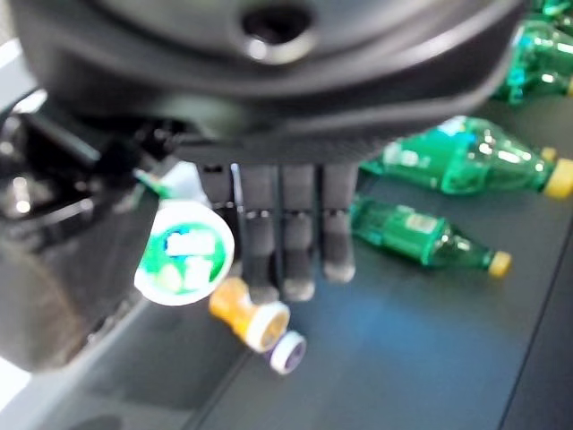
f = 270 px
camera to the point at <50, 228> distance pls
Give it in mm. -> 62 mm
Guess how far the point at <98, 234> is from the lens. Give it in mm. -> 72 mm
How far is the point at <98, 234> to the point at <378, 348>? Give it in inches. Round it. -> 16 in
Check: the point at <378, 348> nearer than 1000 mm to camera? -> yep
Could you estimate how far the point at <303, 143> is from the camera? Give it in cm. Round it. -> 6 cm
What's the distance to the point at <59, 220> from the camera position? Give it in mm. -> 63 mm
